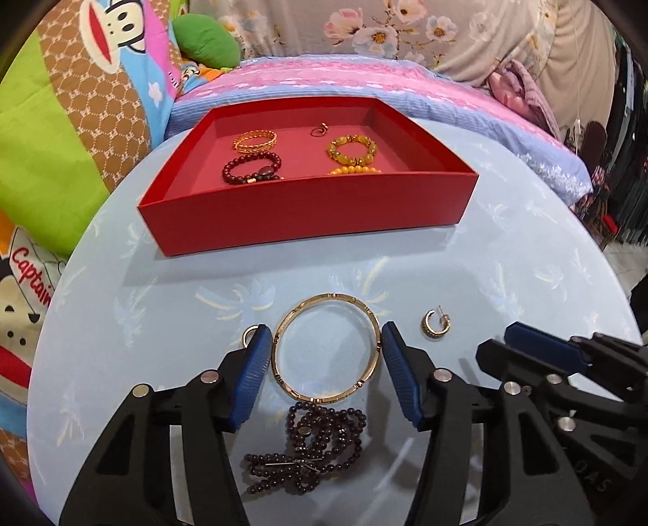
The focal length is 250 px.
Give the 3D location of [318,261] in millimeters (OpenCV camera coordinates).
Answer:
(-4, -1, 165)

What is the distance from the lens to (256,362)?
96mm

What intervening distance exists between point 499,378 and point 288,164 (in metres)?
0.257

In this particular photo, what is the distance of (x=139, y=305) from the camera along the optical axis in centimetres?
13.6

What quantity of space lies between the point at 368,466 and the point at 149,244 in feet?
0.717

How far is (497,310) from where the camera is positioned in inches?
5.53

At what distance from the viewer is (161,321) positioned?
0.131 metres

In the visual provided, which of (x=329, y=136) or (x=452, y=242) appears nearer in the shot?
(x=452, y=242)

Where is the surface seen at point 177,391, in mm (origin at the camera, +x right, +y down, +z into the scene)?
(-53, 47, 71)

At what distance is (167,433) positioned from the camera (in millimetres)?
59

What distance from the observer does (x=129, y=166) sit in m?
0.268

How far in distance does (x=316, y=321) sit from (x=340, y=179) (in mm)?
83

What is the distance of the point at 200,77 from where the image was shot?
50.9 centimetres

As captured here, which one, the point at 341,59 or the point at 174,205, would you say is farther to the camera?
the point at 341,59

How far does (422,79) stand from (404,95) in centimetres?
52.3

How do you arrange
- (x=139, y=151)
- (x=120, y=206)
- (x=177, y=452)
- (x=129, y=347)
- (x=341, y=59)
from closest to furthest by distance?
(x=177, y=452)
(x=129, y=347)
(x=120, y=206)
(x=139, y=151)
(x=341, y=59)

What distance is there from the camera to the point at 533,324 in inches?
5.16

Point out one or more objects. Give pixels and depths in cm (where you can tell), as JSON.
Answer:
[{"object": "green cushion", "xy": [207, 41]}, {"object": "gold bangle", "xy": [326, 348]}, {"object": "dark beaded necklace", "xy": [308, 445]}, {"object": "red tray", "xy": [308, 210], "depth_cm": 15.4}, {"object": "small ring", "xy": [250, 334]}, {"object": "gold hoop earring", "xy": [435, 324]}]
